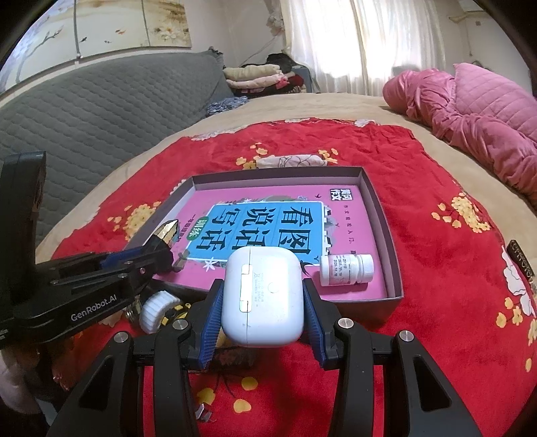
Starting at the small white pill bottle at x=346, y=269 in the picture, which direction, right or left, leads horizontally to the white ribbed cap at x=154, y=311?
Left.

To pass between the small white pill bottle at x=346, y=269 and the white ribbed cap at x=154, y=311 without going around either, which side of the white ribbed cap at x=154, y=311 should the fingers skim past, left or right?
Right.

